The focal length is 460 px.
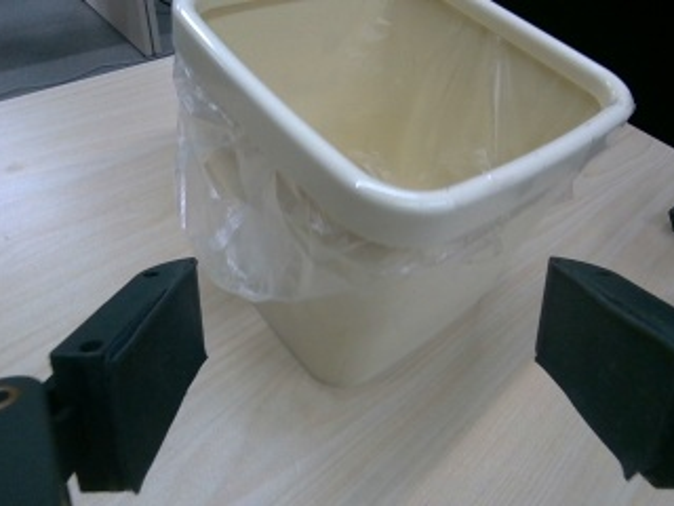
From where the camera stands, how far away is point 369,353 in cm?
22.2

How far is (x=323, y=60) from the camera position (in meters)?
0.270

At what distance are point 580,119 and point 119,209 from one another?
0.280m

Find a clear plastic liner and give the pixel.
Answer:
[239, 224]

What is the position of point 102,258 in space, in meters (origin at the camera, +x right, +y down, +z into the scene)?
(-0.145, 0.003, 0.281)

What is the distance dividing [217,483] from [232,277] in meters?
0.100

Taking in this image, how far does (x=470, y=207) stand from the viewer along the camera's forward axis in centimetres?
13.9

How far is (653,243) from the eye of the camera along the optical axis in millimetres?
365

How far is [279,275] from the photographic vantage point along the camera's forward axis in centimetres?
17.8

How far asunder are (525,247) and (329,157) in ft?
0.818

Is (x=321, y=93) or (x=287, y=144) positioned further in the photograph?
(x=321, y=93)

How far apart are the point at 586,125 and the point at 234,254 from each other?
149 millimetres

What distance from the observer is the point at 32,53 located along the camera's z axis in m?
1.531

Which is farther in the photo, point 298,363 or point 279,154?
point 298,363

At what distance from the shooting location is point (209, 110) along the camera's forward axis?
18.3 centimetres

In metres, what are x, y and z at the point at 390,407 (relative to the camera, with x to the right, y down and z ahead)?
(0.029, 0.084, 0.248)

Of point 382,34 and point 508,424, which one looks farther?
point 382,34

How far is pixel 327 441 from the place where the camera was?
0.762 feet
